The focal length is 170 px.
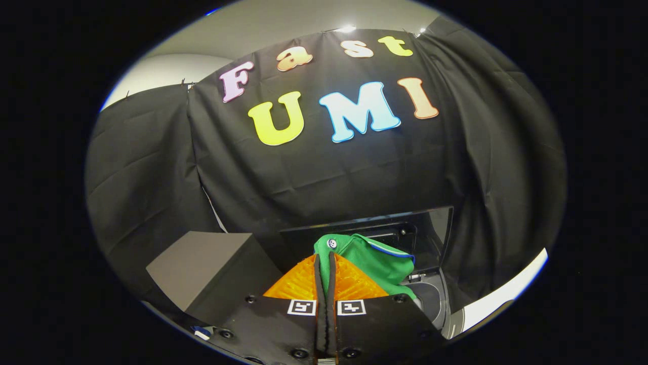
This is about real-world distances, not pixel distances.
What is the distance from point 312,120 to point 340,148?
9.03 inches

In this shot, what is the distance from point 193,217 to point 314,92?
1.092m

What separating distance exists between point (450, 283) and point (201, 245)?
4.657ft

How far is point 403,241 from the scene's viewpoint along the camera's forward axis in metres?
0.288

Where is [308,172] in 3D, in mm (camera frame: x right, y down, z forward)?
(-104, -103, 870)

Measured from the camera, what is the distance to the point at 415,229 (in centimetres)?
27.8

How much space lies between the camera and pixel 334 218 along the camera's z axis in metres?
0.912

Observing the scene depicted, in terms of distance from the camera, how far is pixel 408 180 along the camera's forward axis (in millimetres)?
813

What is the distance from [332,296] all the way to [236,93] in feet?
3.878

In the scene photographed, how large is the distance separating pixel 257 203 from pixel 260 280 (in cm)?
69.9

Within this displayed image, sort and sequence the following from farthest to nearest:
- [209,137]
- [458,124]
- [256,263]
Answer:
[209,137] → [458,124] → [256,263]

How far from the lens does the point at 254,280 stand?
11.70 inches

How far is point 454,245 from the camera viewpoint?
0.854 metres

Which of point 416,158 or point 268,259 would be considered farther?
point 416,158

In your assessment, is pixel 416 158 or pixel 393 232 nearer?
pixel 393 232

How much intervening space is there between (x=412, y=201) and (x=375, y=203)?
0.719ft

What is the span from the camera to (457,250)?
2.643 feet

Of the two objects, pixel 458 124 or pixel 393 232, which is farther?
pixel 458 124

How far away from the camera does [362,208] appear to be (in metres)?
0.876

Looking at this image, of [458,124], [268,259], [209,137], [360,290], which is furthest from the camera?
[209,137]

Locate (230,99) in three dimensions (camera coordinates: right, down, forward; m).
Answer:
(-0.625, -0.660, 0.765)

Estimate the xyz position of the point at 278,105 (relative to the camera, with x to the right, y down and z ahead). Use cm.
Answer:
(-28.0, -54.6, 79.5)

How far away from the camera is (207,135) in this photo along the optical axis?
79.6 centimetres
